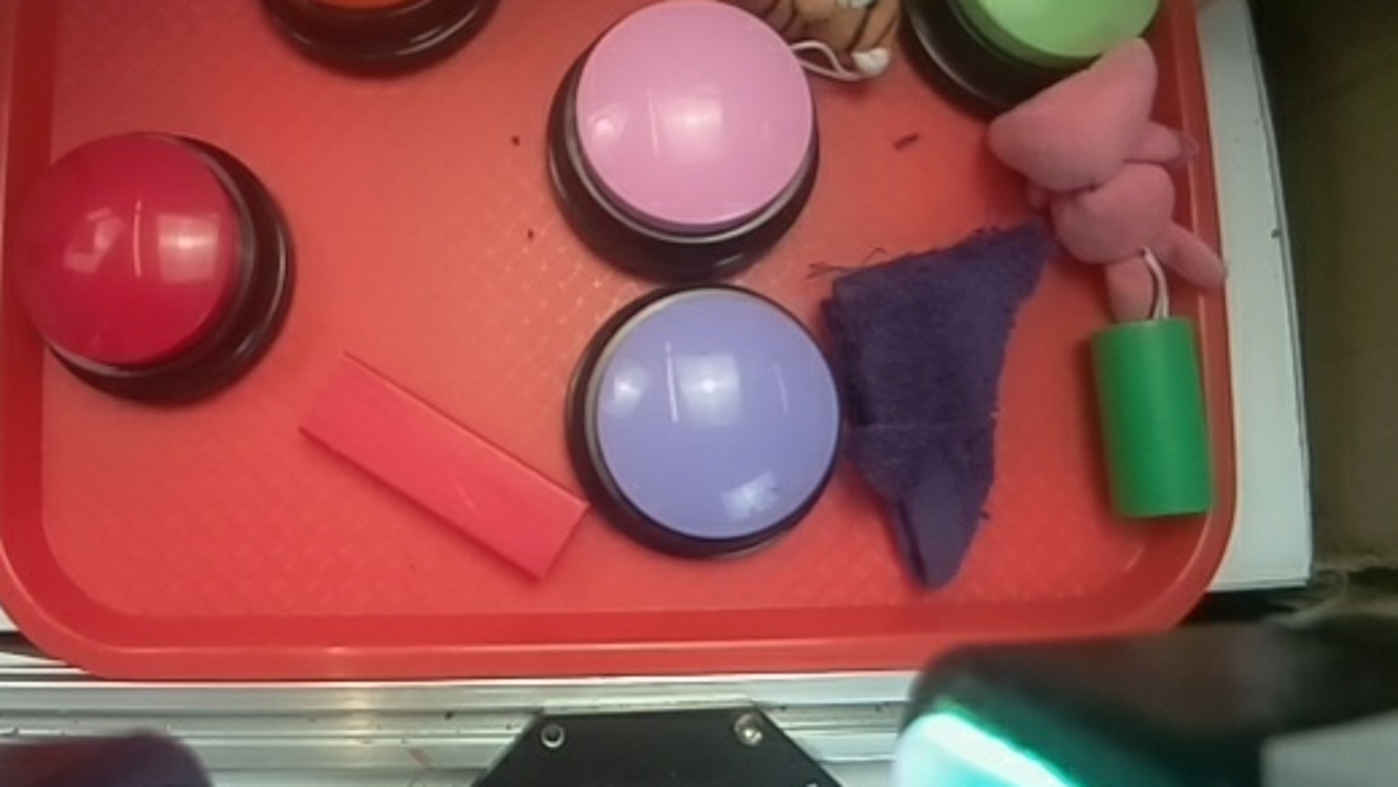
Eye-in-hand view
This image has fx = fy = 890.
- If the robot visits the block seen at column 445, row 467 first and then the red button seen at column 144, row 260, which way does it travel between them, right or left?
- left
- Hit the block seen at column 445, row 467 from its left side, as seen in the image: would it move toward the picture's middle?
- yes
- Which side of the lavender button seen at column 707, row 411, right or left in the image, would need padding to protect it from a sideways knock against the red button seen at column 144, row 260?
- left
